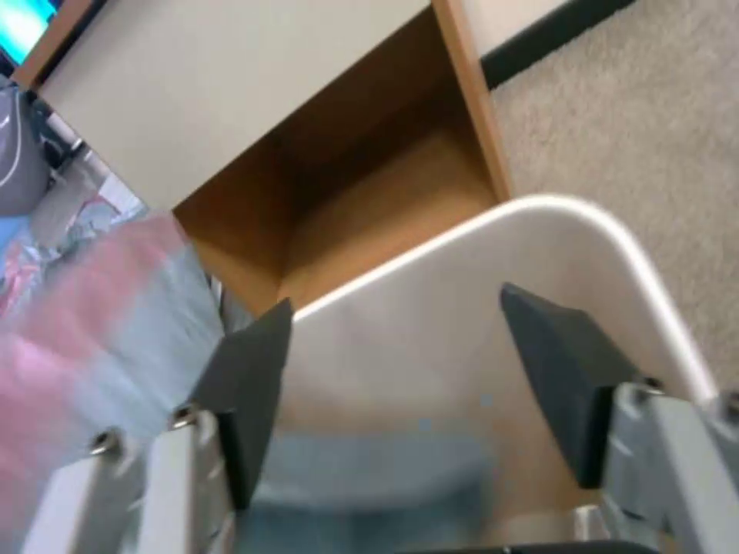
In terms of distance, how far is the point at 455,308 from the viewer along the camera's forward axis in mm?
240

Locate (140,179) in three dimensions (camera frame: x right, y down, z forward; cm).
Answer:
(-27.2, -8.8, 43.4)

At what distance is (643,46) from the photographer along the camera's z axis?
21.59 inches

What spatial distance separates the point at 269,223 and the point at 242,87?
0.322 m

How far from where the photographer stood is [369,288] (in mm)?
233

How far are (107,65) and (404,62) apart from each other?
1.554 ft

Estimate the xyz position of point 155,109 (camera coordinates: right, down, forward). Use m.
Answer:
(-0.225, -0.133, 0.385)

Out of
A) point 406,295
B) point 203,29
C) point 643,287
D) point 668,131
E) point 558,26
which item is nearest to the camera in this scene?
point 643,287

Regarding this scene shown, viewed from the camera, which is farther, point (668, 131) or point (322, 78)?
point (668, 131)

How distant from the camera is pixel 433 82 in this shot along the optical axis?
2.274 feet

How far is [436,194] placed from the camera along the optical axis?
56.7 centimetres

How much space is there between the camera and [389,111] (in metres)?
0.729

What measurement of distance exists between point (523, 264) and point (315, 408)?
0.614 ft

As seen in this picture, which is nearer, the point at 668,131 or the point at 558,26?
the point at 668,131

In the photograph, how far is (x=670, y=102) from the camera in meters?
0.485

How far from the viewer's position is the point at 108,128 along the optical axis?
0.398 meters

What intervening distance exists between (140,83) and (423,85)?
48.1cm

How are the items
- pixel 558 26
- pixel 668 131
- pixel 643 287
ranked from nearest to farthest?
1. pixel 643 287
2. pixel 668 131
3. pixel 558 26

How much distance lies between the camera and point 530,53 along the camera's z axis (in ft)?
2.132

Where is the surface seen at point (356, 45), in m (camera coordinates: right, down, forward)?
(-0.014, -0.166, 0.349)

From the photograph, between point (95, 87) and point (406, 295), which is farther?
point (95, 87)

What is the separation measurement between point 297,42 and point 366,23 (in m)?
0.067

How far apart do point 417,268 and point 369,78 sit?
550mm
